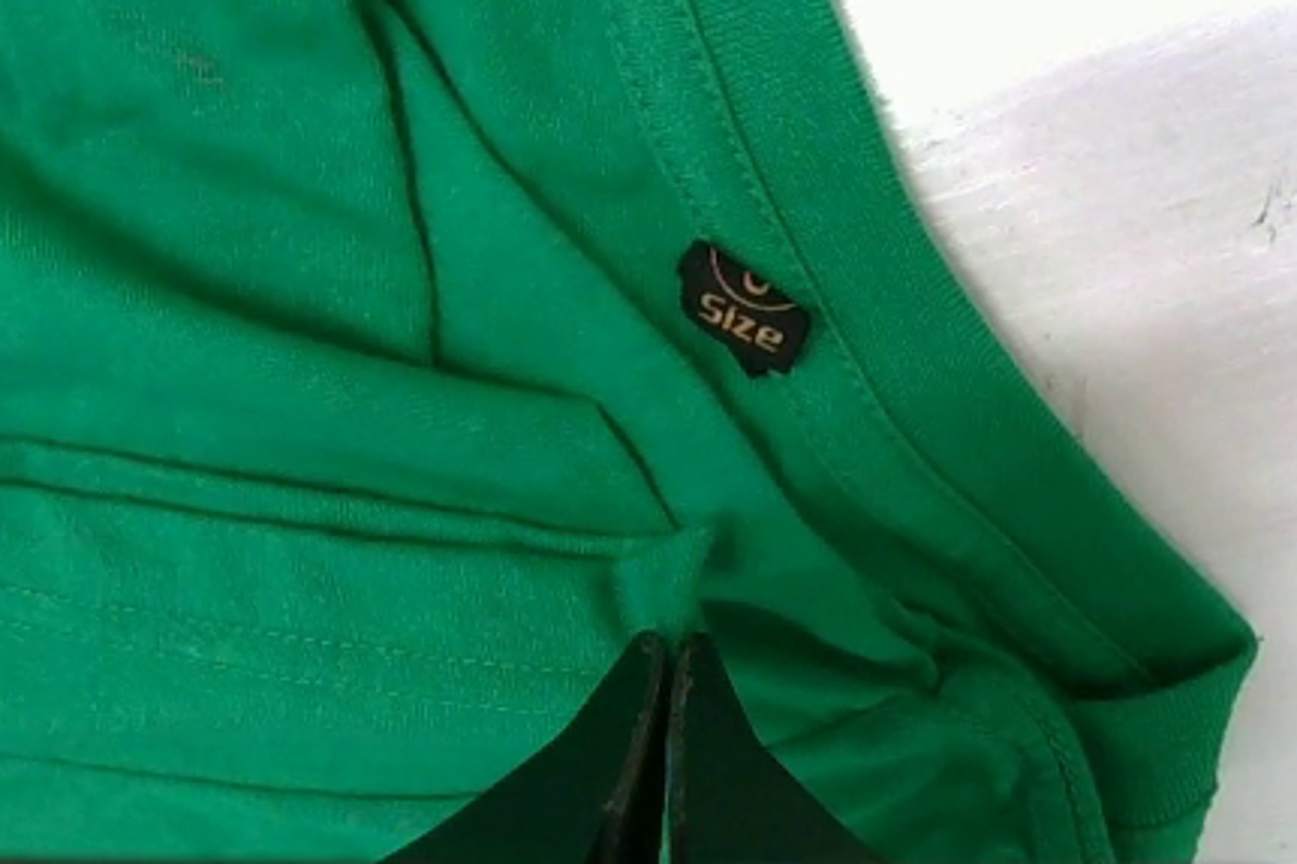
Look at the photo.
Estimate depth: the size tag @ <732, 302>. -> approx. 0.140 meters
